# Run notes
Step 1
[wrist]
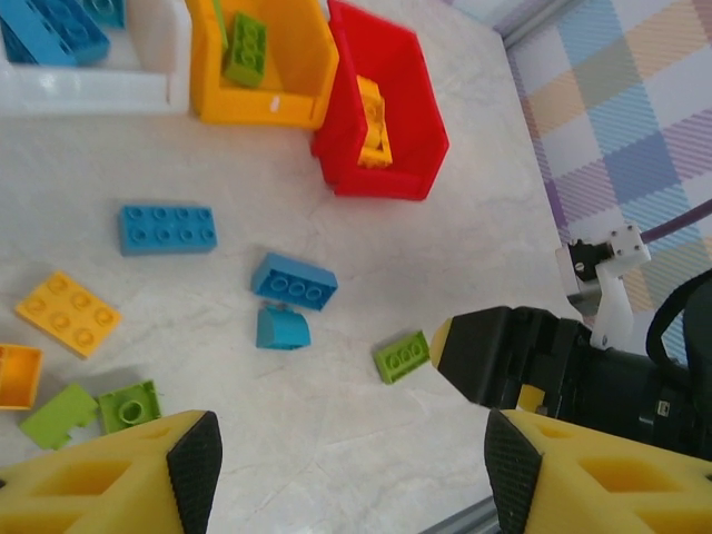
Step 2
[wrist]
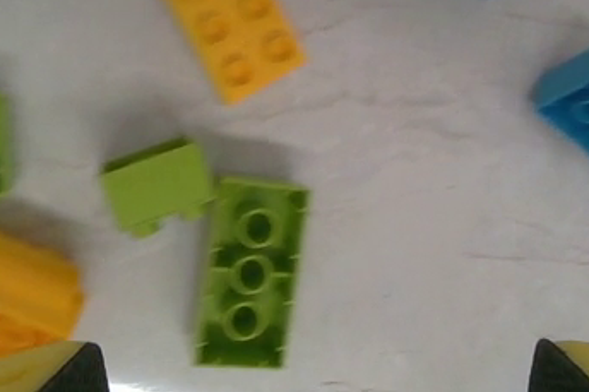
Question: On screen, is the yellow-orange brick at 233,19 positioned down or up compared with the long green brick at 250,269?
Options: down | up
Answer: up

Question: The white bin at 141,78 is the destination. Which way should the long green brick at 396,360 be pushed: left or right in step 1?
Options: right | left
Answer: left

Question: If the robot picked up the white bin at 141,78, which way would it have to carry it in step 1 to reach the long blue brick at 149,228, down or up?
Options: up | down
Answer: down

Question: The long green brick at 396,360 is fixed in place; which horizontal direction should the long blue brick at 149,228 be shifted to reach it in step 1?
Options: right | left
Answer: right

